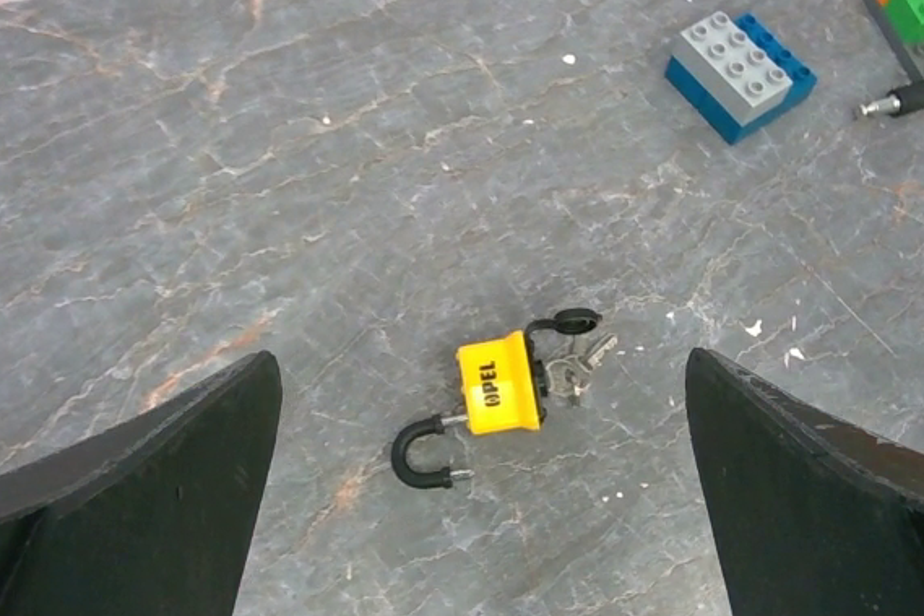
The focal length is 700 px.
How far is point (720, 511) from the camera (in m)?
0.129
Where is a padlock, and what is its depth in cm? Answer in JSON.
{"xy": [505, 384], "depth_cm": 34.1}
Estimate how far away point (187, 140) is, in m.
0.421
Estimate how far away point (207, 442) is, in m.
0.112
